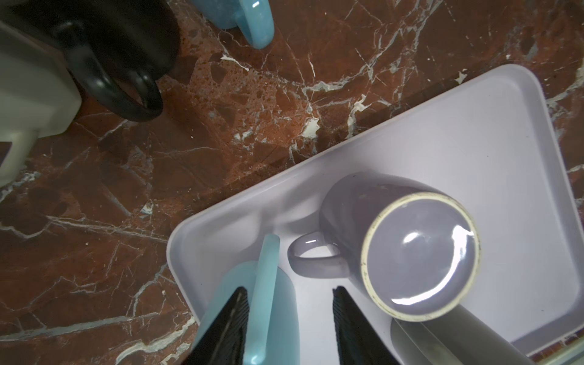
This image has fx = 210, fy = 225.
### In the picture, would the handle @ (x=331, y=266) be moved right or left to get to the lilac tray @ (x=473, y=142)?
right

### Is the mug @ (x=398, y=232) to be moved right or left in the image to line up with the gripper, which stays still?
left

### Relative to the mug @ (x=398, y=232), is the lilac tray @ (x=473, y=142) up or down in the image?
up

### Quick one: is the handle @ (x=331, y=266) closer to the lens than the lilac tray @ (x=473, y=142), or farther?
closer

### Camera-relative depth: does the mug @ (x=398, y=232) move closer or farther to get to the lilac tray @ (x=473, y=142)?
farther

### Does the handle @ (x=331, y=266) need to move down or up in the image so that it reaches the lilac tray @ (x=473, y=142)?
up

